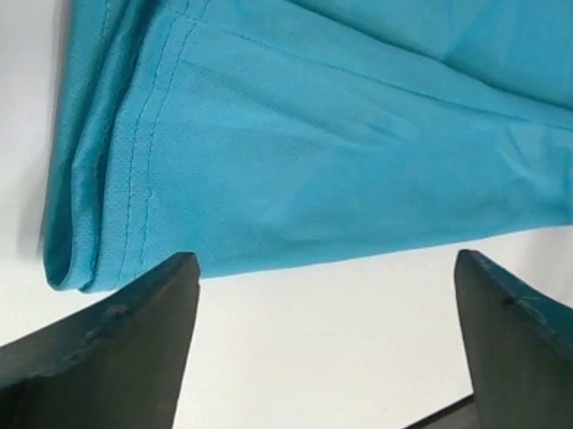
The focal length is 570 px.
Prompt: I'd like the distance from the camera to the surface at 371,372.
1) 23 cm 2) 39 cm
Response: 2) 39 cm

Prompt: If I'm looking through this camera, how far away is the surface at 44,210?
1) 10 cm 2) 20 cm
Response: 2) 20 cm

Prompt: The surface at 315,242 and the surface at 37,382: which one is nearer to the camera?
1) the surface at 37,382 2) the surface at 315,242
Response: 1) the surface at 37,382

Prompt: Which is the more faraway one, the surface at 117,136 or the surface at 428,19?
1) the surface at 428,19 2) the surface at 117,136
Response: 1) the surface at 428,19

Prompt: How far is the surface at 117,136 away from the surface at 315,242?
1) 3 cm 2) 12 cm 3) 5 cm 4) 7 cm
Response: 2) 12 cm

Prompt: Is the surface at 191,161 in excess of 40 cm from the lens?
1) Yes 2) No
Response: 2) No

